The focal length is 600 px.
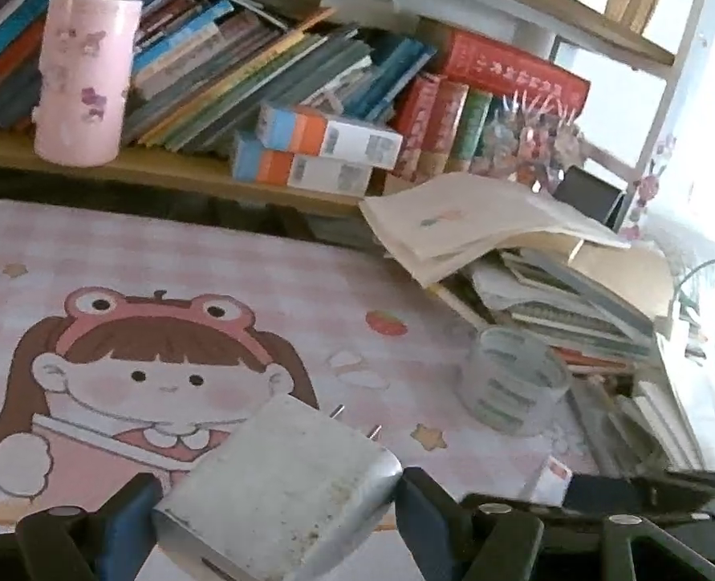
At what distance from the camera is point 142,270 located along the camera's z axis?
0.462m

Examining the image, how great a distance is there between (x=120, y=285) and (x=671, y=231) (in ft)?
3.195

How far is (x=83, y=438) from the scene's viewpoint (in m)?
0.291

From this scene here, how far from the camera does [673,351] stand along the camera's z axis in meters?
0.485

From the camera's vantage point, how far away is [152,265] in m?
0.474

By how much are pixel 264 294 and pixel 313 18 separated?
30.2cm

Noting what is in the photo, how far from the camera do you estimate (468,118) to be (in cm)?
71.8

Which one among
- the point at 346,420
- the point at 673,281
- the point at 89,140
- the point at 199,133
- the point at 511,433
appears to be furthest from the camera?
the point at 199,133

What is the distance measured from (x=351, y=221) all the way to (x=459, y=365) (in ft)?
1.015

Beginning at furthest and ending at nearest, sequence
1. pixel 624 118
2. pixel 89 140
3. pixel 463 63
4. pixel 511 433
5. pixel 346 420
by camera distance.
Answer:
pixel 624 118 > pixel 463 63 > pixel 89 140 > pixel 511 433 > pixel 346 420

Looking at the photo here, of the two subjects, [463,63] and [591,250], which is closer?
[591,250]

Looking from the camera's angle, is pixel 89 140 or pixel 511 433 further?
pixel 89 140

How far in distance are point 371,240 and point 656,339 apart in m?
0.348

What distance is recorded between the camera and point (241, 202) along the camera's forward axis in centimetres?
66.1

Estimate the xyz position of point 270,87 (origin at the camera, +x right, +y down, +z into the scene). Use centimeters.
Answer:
(-8.9, -21.7, 61.0)

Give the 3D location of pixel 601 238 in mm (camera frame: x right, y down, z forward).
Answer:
(240, -53, 553)

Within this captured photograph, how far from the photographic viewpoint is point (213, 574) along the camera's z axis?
111mm

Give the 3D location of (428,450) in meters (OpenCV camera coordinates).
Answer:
(0.047, 0.103, 0.378)

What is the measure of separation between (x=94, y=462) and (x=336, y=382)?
18.2cm

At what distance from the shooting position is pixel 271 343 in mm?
430

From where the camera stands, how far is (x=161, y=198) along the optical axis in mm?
611

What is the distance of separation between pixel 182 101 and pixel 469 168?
0.330m

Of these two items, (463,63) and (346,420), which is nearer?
(346,420)
